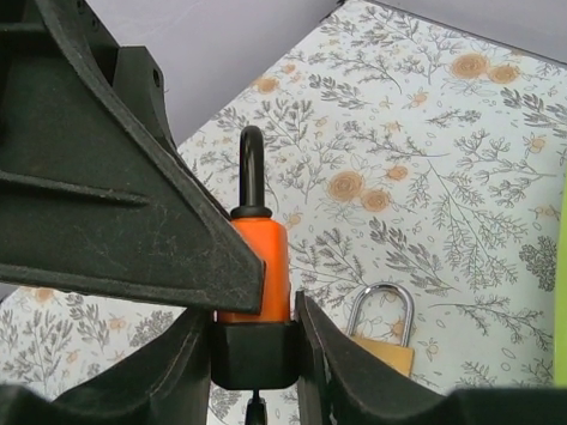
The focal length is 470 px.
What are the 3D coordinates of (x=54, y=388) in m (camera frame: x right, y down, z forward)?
(-0.256, 0.197, 0.499)

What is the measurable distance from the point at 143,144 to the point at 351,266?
0.369 meters

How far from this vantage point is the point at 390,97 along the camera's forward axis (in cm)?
57.1

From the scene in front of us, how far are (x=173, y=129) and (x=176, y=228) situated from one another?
61.6 centimetres

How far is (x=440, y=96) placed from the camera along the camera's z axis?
545mm

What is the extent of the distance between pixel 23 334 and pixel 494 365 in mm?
528

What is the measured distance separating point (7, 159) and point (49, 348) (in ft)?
1.635

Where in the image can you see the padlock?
[387, 353]

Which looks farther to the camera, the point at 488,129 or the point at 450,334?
the point at 488,129

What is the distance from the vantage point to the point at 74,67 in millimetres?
113

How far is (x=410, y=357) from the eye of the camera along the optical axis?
1.249ft

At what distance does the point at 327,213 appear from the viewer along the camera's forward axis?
50.7 centimetres

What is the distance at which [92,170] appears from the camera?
11.5cm

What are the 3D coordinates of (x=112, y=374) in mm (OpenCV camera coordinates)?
(-31, 30, 82)

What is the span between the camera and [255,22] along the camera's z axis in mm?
692

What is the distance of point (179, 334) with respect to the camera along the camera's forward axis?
0.108 meters

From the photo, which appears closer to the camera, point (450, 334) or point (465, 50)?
point (450, 334)

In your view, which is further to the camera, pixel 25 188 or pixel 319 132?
pixel 319 132
